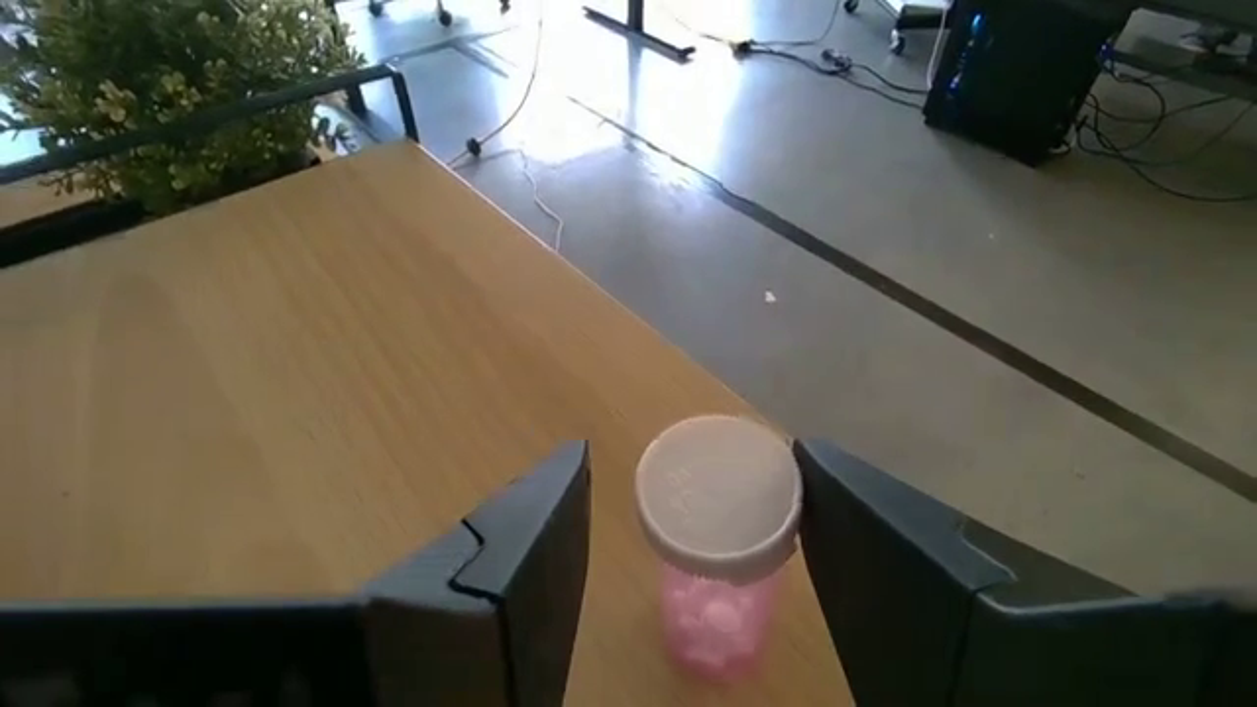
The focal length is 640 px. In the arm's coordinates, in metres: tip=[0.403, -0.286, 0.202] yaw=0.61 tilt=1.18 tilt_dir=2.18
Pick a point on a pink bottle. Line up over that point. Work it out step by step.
Pink bottle: pixel (717, 541)
Spot straight below the gripper: (703, 461)
Error right in the picture ≈ 0.000 m
Error up in the picture ≈ -0.019 m
Picture right, in the arm's axes = (cos(yaw), sin(yaw)) = (cos(0.61), sin(0.61)) = (0.820, 0.573)
Picture up, in the arm's axes = (-sin(yaw), cos(yaw)) = (-0.573, 0.820)
Move = error right * picture right + error up * picture up = 0.000 * (0.820, 0.573) + (-0.019) * (-0.573, 0.820) = (0.011, -0.016) m
Goal = tip + move = (0.403, -0.286) + (0.011, -0.016) = (0.414, -0.302) m
Distance to move = sqrt(0.011^2 + (-0.016)^2) = 0.019 m
Lined up already (within 0.02 m)? 0.019 < 0.02, so yes
